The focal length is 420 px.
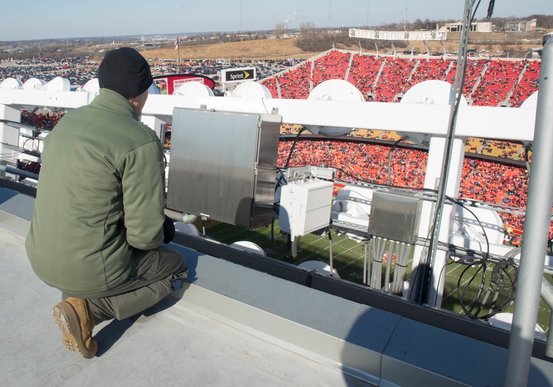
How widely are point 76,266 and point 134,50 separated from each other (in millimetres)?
924

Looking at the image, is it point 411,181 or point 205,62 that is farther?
point 205,62

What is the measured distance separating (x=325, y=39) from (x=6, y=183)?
61765mm

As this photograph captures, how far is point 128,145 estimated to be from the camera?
162cm

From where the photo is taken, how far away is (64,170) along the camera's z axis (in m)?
1.61

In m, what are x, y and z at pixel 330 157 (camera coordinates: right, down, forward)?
(3.19, -2.11, 24.77)

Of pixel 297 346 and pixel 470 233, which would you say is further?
pixel 470 233

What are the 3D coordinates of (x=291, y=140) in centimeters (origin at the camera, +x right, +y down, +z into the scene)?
(88, -308, 2419)

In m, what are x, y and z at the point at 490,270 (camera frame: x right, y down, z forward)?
(5.54, 1.99, 10.87)

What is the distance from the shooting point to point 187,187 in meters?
3.83

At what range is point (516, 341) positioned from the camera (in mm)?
1242

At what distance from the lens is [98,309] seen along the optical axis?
6.36 feet

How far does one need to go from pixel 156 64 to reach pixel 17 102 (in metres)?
59.1

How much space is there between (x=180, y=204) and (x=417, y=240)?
6.95 ft

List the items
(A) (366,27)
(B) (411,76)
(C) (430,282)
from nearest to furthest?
(C) (430,282) < (B) (411,76) < (A) (366,27)

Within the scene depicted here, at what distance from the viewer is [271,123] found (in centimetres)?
346

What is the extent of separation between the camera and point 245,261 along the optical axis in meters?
3.03

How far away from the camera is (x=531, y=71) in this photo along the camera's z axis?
27.6 m

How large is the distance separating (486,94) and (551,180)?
29.7 m

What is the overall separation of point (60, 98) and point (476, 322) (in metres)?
5.95

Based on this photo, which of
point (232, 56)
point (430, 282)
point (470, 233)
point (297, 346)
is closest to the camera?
point (297, 346)

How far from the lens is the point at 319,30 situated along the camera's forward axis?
239 ft

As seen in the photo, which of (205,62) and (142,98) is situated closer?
(142,98)
